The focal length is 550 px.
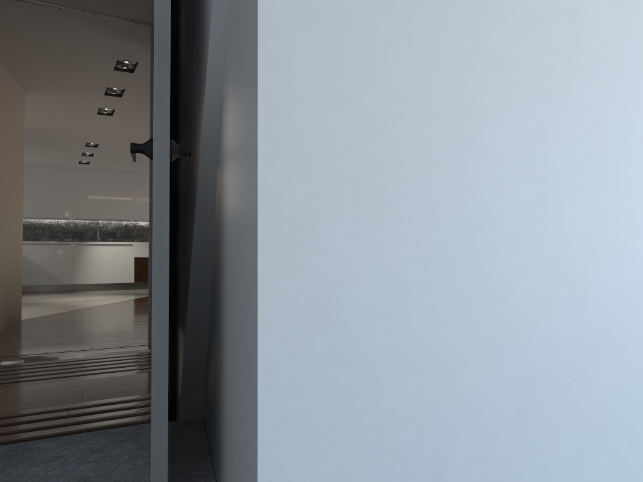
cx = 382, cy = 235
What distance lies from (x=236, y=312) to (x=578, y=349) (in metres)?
0.74

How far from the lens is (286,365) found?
93cm

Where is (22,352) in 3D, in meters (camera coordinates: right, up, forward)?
(-2.58, -0.84, 3.96)

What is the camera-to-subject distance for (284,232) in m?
0.94

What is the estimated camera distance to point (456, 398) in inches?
41.4

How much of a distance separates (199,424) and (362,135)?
1.69 meters

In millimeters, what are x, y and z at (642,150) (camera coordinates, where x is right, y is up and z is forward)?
(592, 194, 1259)

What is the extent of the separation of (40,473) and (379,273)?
4.76ft

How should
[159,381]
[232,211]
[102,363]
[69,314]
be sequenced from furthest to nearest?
[69,314] > [102,363] > [159,381] > [232,211]

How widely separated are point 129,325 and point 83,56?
2.58 m

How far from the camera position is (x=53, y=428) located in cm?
218

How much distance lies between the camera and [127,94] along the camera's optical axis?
6.18m

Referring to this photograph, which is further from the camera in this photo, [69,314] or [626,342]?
[69,314]

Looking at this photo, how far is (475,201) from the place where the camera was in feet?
3.56

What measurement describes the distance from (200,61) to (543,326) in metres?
1.24

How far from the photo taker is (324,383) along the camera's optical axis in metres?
0.95

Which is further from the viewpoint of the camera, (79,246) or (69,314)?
(79,246)

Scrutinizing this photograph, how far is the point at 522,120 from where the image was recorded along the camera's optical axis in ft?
3.72

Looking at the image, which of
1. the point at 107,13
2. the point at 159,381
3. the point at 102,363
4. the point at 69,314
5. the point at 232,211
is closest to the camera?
the point at 232,211

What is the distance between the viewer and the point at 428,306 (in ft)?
3.40

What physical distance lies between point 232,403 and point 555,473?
716mm

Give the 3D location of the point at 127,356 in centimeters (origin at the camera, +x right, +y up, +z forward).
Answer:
(-173, -82, 375)

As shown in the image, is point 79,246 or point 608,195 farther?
point 79,246
